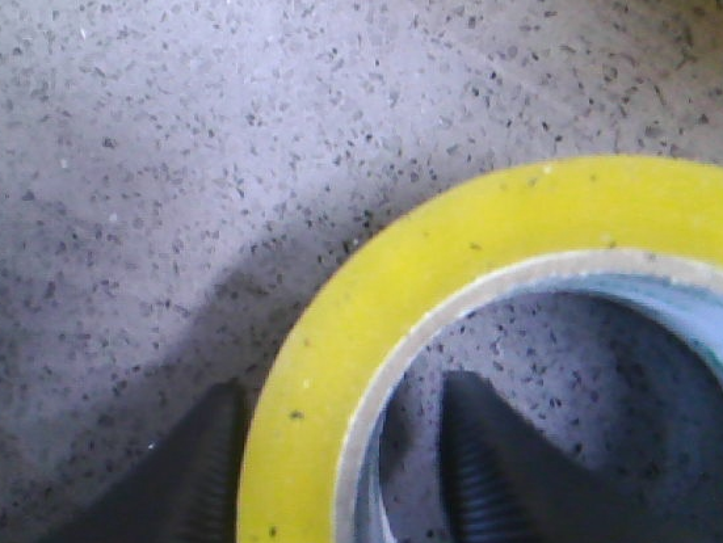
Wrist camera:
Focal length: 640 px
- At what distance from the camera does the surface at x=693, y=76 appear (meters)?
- 0.145 m.
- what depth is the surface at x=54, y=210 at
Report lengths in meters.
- 0.162 m.
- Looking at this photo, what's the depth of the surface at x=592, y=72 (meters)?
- 0.149 m.
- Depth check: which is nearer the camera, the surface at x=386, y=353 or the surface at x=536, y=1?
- The surface at x=386, y=353.
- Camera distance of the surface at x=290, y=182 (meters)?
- 0.155 m.
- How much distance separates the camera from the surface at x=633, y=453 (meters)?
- 0.140 m.
